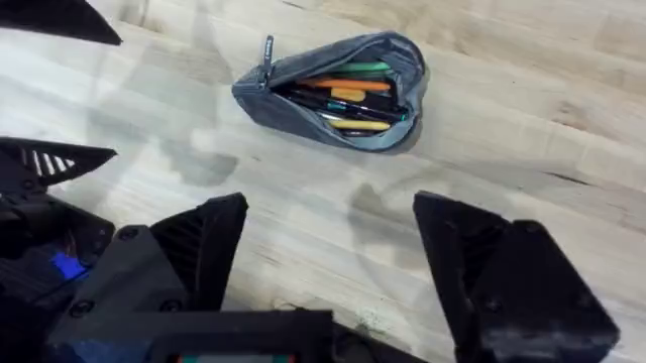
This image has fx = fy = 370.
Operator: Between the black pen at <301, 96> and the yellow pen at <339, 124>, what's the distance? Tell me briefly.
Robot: Around 2.3 inches, point to point.
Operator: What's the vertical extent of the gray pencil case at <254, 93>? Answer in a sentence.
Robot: It's 3.7 inches tall.
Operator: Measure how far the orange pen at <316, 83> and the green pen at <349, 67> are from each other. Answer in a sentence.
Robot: My estimate is 1.8 inches.
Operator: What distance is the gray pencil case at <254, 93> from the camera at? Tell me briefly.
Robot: Around 16.3 inches.
